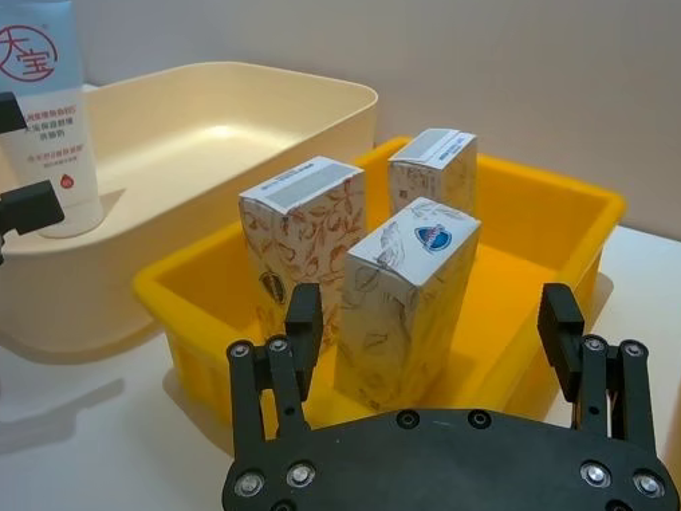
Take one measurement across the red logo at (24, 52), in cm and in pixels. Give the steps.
Physical size ~ 3.7 cm
Opposite edges: (24, 26), (24, 81)
Size in pixels = 81 - 26 = 55 px
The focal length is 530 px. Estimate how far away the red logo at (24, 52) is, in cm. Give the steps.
Depth = focal length * physical size / size in pixels = 530 * 3.7 / 55 = 35.7 cm
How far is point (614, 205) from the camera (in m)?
0.328
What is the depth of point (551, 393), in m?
0.291
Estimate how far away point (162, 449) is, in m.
0.253
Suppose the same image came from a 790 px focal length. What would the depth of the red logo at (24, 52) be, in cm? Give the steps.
Depth = focal length * physical size / size in pixels = 790 * 3.7 / 55 = 53.1 cm
